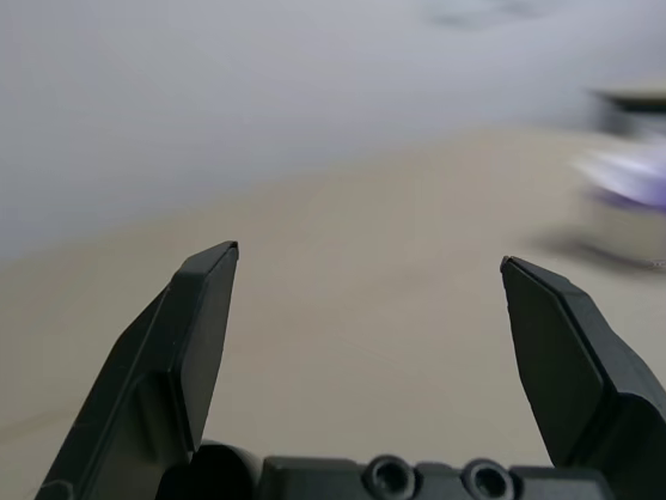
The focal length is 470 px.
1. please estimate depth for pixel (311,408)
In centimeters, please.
33.5 cm
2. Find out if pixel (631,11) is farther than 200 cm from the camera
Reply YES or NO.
NO
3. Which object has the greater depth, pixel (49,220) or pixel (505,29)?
pixel (505,29)
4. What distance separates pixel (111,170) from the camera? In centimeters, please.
73.7 cm
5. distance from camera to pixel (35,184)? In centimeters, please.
70.6 cm
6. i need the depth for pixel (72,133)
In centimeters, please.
70.4 cm
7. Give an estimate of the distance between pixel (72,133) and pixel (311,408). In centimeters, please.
60.4 cm
